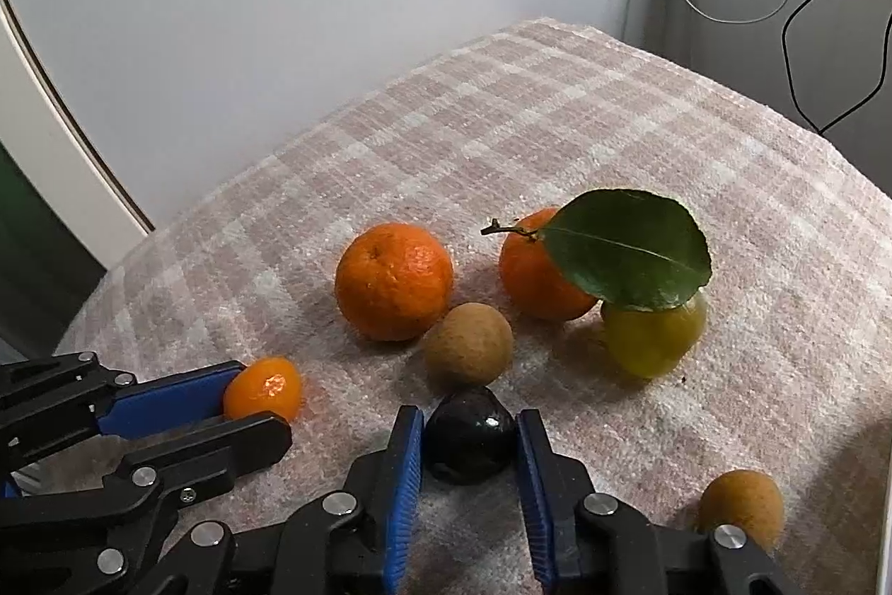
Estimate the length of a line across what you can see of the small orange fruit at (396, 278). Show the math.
Physical span ≈ 3.9 cm
Endpoints: (351, 324), (436, 239)
Apparent span = sqrt((436 - 351)^2 + (324 - 239)^2) = 120 px
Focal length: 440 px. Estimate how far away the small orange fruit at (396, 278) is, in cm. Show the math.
Depth = focal length * physical span / apparent span = 440 * 3.9 / 120 = 14.3 cm
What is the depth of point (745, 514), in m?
0.084
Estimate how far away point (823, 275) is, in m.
0.138
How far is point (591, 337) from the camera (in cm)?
14.3
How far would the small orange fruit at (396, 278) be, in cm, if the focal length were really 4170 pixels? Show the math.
Depth = focal length * physical span / apparent span = 4170 * 3.9 / 120 = 135.5 cm
